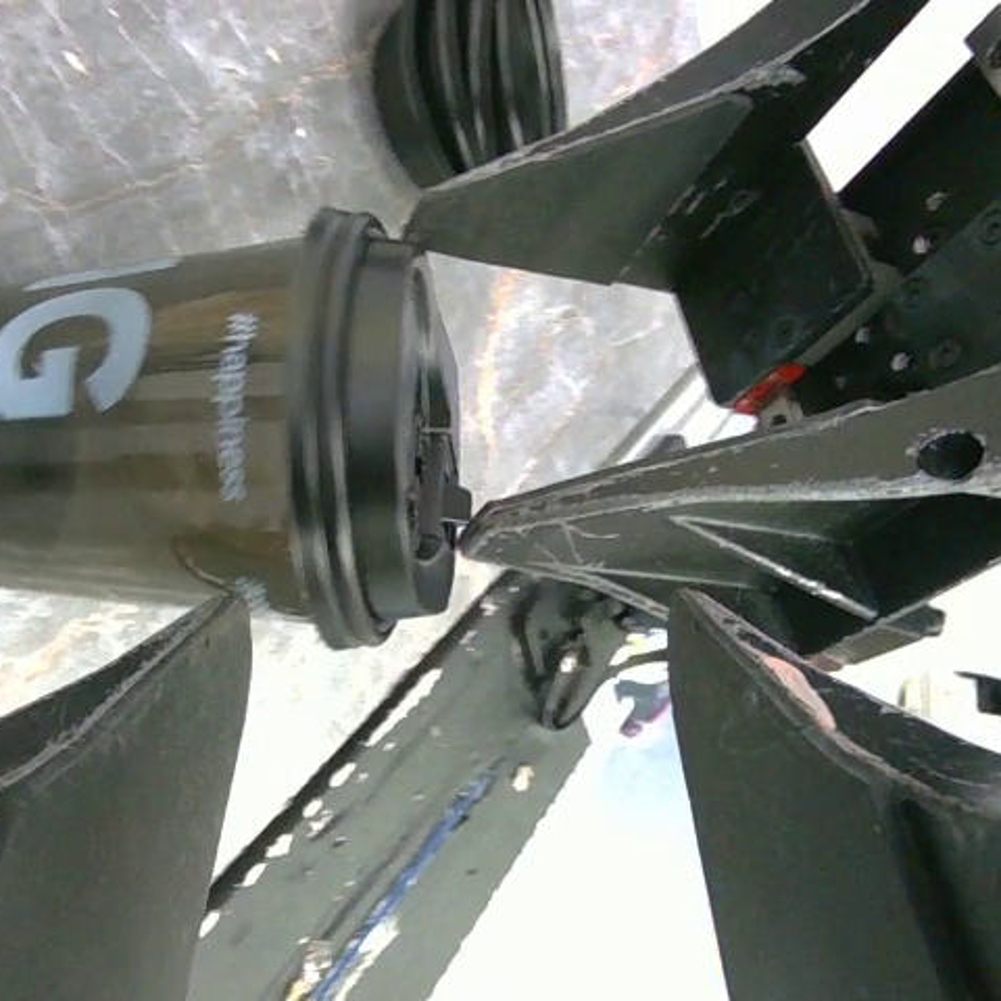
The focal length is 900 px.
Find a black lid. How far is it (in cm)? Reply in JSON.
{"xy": [382, 501], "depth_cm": 14.8}
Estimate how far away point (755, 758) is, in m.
0.10
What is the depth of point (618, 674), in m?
0.47
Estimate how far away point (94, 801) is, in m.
0.09
